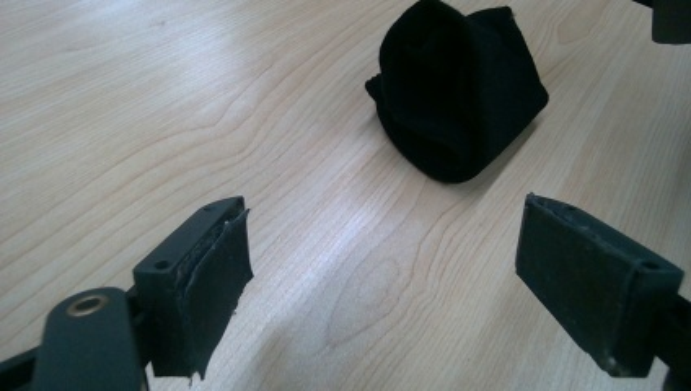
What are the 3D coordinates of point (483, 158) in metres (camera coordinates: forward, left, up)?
(0.166, -0.066, 0.017)

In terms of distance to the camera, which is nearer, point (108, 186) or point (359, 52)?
point (108, 186)

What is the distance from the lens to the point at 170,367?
0.223 feet

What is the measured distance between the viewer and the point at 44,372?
0.158 ft

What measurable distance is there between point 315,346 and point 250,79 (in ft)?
0.51

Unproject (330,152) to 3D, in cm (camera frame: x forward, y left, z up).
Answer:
(18.6, 0.7, 2.2)

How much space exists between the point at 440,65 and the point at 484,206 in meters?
0.07

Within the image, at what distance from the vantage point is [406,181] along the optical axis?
0.18 metres

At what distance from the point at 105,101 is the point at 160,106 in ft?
0.10

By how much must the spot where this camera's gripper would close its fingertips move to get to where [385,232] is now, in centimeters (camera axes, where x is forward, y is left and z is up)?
(5.0, -0.8, -1.1)

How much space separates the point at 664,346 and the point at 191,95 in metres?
0.21

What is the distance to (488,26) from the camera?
0.584 feet

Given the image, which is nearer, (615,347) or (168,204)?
(615,347)

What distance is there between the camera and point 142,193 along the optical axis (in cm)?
16.2

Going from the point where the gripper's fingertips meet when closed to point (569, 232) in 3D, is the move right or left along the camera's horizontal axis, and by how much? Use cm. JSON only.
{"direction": "right", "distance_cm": 3.8}

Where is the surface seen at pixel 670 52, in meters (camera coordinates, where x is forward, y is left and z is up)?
(0.272, -0.253, 0.110)

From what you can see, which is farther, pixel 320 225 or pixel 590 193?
pixel 590 193

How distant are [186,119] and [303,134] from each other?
6.3cm

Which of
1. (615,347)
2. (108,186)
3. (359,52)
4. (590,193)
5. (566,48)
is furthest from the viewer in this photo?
(566,48)

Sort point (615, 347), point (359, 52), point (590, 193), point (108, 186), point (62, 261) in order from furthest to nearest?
point (359, 52)
point (590, 193)
point (108, 186)
point (62, 261)
point (615, 347)

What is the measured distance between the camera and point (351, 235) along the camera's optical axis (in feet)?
0.52

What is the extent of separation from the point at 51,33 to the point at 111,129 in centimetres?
9.9

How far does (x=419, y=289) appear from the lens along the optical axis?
0.15 metres

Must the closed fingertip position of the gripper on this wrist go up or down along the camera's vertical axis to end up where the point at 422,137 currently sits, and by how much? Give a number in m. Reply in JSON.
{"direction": "up", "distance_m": 0.035}

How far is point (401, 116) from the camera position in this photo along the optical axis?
0.566 ft

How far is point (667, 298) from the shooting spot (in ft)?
0.20

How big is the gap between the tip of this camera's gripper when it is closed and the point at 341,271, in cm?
4.7
